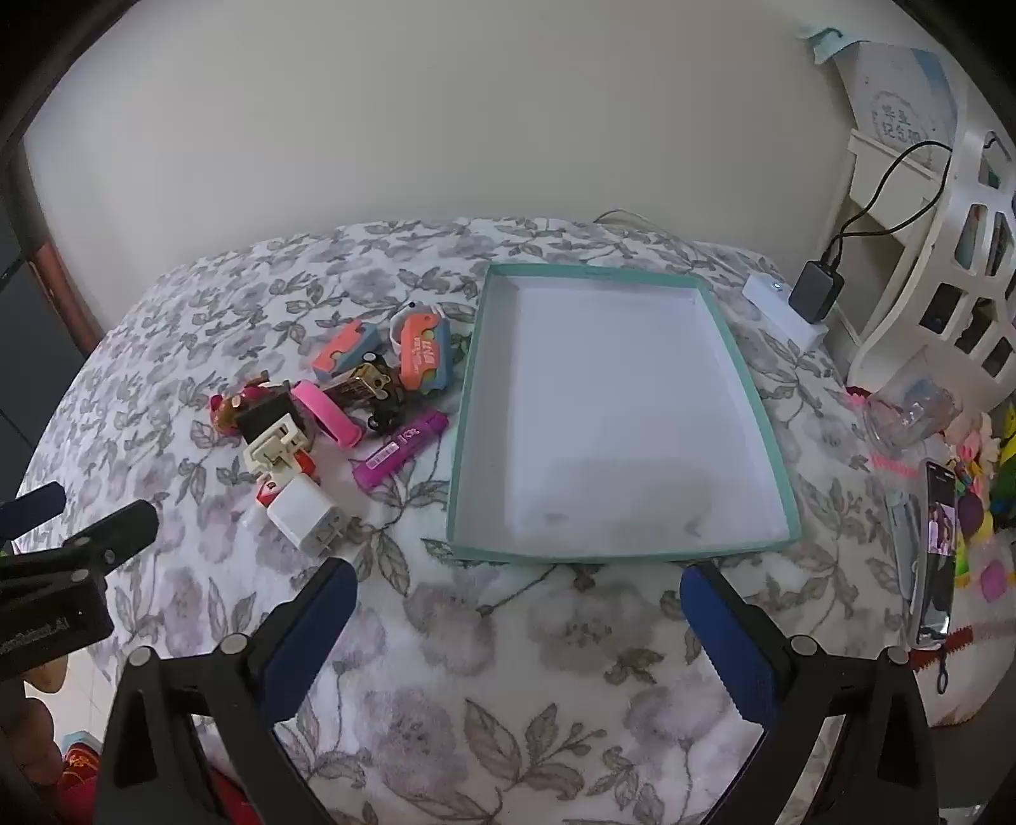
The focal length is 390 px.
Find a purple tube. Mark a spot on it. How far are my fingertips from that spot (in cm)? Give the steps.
Where the fingertips would meet: pixel (518, 554), depth ≈ 12.9 cm
Purple tube: pixel (428, 425), depth ≈ 28.7 cm
Forward = object depth − fingertip depth = 28.7 − 12.9 = 15.8 cm
Right of the fingertips ≈ -6.5 cm
Down from the fingertips ≈ -5.2 cm
Distance = √(forward² + right² + down²) = √(15.8² + (-6.5)² + (-5.2)²) = 17.9 cm
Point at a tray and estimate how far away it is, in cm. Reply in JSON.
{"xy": [615, 431], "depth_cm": 28.8}
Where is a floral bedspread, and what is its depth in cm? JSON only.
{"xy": [506, 694], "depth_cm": 19.0}
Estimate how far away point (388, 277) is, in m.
0.42
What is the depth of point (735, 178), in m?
0.41
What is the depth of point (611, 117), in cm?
38.3
